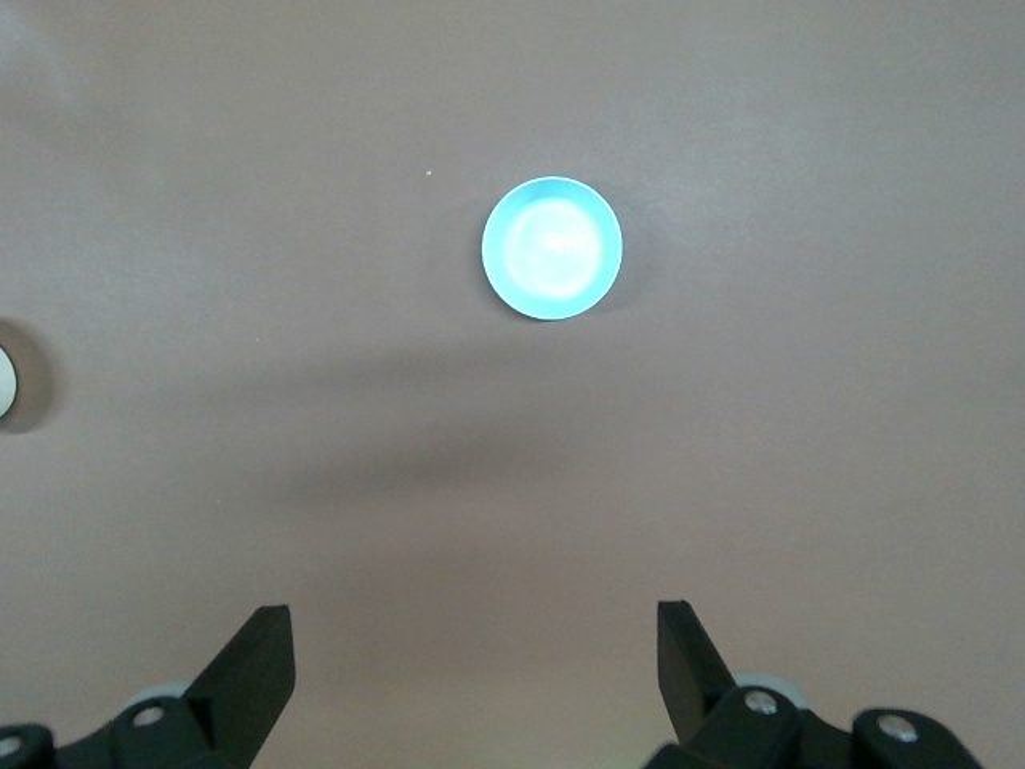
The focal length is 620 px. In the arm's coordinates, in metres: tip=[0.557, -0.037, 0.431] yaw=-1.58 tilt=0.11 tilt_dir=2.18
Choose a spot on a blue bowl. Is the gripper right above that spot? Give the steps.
Blue bowl: at (551, 250)
Where the gripper would land: (540, 367)
Offset right in the image: about 0.011 m
Offset up in the image: about 0.110 m
Image right, in the arm's axes = (cos(yaw), sin(yaw)) = (cos(-1.58), sin(-1.58)) = (-0.009, -1.000)
Image up, in the arm's axes = (-sin(yaw), cos(yaw)) = (1.000, -0.009)
Move = offset right * image right + offset up * image up = 0.011 * (-0.009, -1.000) + 0.110 * (1.000, -0.009) = (0.110, -0.012) m
Goal = tip + move = (0.557, -0.037) + (0.110, -0.012) = (0.667, -0.049) m
Length of the move = sqrt(0.110^2 + (-0.012)^2) = 0.111 m
Lined up (within 0.02 m)? 0.111 >= 0.02, so no
